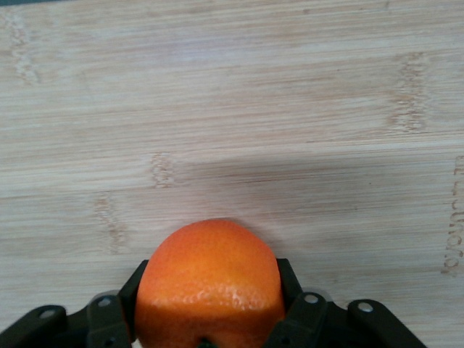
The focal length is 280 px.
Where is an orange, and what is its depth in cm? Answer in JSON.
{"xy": [210, 289], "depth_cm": 10.7}
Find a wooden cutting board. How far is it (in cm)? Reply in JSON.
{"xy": [301, 121], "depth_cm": 13.7}
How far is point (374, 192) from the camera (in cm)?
14.4
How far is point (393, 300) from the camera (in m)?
0.160
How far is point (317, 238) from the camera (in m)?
0.152
